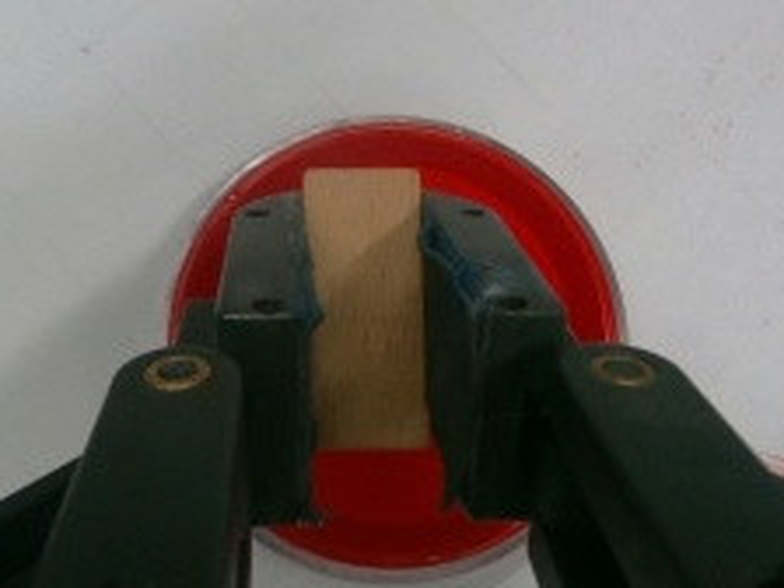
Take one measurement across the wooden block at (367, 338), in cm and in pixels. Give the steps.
Physical size ≈ 3.7 cm
Edge pixels: (361, 171), (372, 447)
Size in pixels = √((372 − 361)² + (447 − 171)²) = 276 px
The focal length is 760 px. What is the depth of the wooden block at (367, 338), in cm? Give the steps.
Distance from the camera = focal length × physical size ÷ size in pixels = 760 × 3.7 ÷ 276 = 10.2 cm
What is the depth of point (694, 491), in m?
0.061
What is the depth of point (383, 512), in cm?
12.4
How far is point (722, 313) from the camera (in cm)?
14.2
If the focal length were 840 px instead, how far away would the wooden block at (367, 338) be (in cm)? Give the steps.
Distance from the camera = focal length × physical size ÷ size in pixels = 840 × 3.7 ÷ 276 = 11.3 cm
